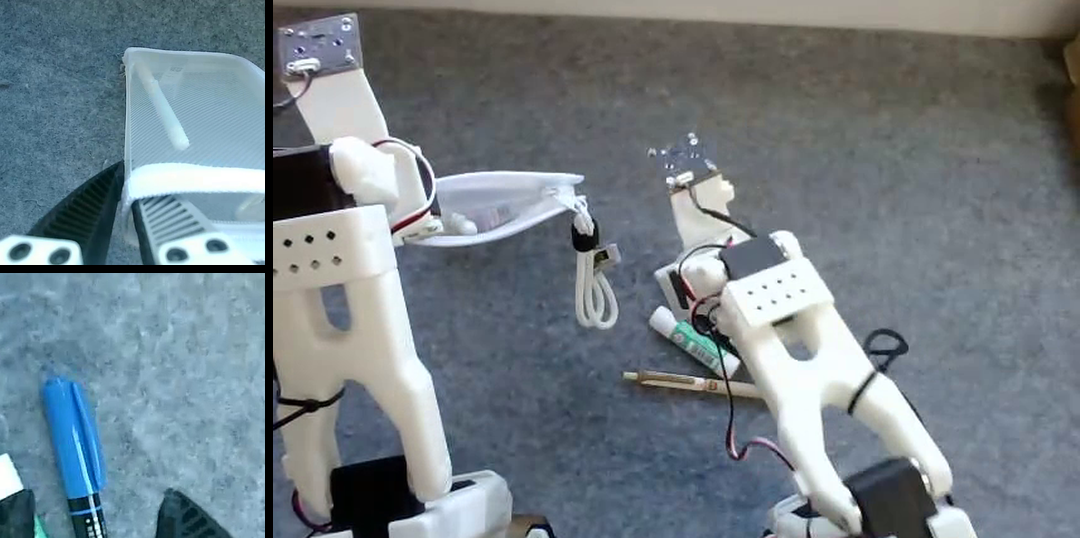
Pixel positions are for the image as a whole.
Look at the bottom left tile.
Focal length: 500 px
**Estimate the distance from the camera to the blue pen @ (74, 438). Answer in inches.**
6.6

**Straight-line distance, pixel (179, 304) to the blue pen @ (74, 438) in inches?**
2.4

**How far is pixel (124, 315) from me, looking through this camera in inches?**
7.0

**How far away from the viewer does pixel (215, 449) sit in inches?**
7.2

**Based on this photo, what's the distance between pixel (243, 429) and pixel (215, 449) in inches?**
0.5

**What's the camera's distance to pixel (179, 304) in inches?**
7.1

